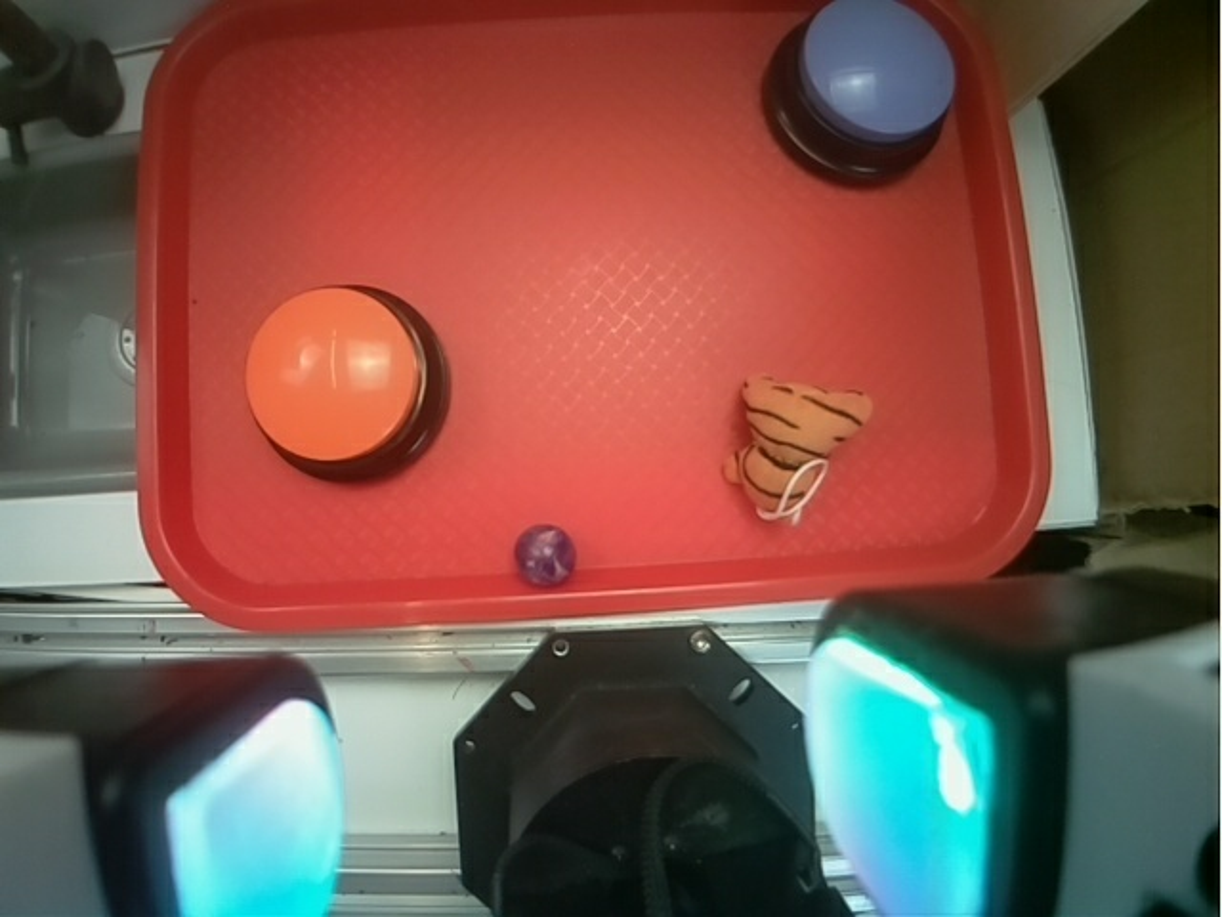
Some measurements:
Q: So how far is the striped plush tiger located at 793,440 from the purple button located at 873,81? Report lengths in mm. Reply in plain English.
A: About 161 mm.
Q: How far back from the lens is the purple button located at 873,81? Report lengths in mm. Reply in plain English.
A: The purple button located at 873,81 sits about 259 mm away.
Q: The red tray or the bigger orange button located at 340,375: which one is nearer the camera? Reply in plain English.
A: The bigger orange button is closer.
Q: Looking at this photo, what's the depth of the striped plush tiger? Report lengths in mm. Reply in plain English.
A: Around 250 mm.
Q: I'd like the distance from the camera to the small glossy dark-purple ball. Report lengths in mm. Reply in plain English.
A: About 262 mm.
